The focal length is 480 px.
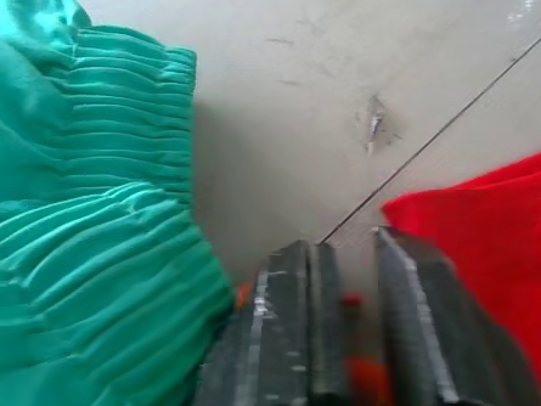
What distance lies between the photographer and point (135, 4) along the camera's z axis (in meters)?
0.157

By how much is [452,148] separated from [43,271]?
98 millimetres

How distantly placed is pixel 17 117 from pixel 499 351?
0.091 m

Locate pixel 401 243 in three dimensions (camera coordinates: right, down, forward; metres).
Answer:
(0.024, 0.007, 0.085)

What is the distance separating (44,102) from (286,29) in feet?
0.254

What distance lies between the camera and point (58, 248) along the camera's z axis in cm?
7.3

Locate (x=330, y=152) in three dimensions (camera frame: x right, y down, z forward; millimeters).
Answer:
(16, -13, 126)

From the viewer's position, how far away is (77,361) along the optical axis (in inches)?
2.61

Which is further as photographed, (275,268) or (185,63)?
(185,63)

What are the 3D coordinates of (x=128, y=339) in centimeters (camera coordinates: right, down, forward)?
(-2.0, 2.0, 6.9)

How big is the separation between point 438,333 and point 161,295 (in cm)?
4.1

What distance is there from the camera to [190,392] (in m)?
0.071

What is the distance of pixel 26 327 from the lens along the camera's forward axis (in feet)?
0.219

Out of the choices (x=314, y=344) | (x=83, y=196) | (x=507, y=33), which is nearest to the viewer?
(x=314, y=344)

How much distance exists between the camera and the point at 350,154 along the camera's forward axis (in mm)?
125

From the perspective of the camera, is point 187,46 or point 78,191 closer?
point 78,191

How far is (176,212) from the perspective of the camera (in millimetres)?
84

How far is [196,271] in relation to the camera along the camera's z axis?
0.078 m

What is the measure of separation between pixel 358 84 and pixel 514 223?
0.057 meters

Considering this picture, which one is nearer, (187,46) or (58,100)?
(58,100)

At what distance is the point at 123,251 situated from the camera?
73 mm

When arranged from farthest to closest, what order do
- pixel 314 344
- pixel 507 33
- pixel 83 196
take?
pixel 507 33 → pixel 83 196 → pixel 314 344
